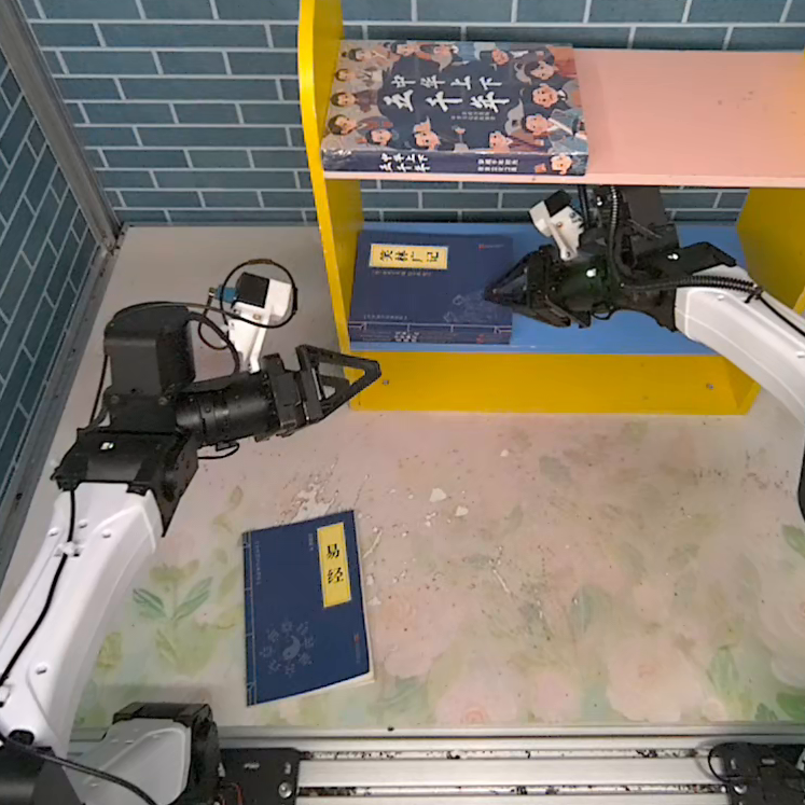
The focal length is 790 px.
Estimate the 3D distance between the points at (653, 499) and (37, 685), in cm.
70.0
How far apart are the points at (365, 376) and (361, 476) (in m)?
0.298
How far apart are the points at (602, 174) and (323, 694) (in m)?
0.586
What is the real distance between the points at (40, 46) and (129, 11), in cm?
14.2
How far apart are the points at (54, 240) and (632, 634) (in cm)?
93.3
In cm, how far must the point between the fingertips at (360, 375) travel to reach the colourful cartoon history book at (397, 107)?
25.4
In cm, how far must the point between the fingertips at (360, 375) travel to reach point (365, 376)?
4.5
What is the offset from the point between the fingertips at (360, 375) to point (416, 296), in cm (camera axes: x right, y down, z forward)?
4.4, -7.5, 17.7
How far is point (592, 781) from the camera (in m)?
0.764
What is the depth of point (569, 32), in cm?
102.3
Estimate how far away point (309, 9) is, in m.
0.665
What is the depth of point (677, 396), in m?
1.033
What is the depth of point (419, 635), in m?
0.852
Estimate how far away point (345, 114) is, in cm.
72.6
